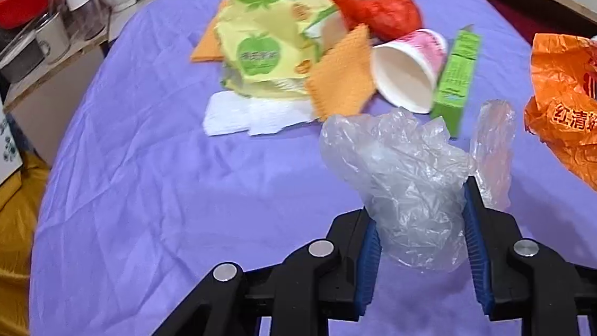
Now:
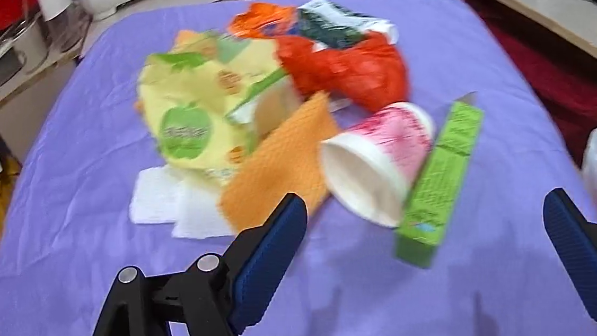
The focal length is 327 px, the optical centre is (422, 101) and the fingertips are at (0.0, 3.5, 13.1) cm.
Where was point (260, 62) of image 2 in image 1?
[320, 0]
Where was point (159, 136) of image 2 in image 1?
[236, 60]
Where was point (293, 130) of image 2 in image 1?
[349, 45]
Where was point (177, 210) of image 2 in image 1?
[251, 118]
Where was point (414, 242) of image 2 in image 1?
[446, 106]
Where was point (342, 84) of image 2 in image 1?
[375, 20]
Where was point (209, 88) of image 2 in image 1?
[280, 19]
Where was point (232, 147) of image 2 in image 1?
[299, 62]
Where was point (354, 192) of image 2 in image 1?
[393, 90]
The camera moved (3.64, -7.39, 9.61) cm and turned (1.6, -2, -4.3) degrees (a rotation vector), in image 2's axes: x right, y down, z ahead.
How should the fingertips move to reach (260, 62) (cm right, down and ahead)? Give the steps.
Same point in image 1: (320, 0)
Lens distortion: too large to triangulate
Estimated depth ≈ 22.9 cm
Right of the camera ≈ -12.5 cm
Down from the camera ≈ -3.0 cm
From the fingertips = (right, down, depth) - fingertips = (-12.5, -3.0, 22.9) - (0.0, 3.5, 13.1) = (-12.5, -6.5, 9.8) cm
If I closed now, would that point be between the fingertips? no
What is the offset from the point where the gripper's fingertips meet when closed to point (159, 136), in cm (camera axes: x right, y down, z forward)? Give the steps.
Same point in image 1: (236, 60)
Lens distortion: too large to triangulate
Estimated depth ≈ 19.4 cm
Right of the camera ≈ -20.6 cm
Down from the camera ≈ 2.7 cm
From the fingertips = (right, down, depth) - fingertips = (-20.6, 2.7, 19.4) - (0.0, 3.5, 13.1) = (-20.6, -0.8, 6.3) cm
If I closed now, would that point be between the fingertips? no
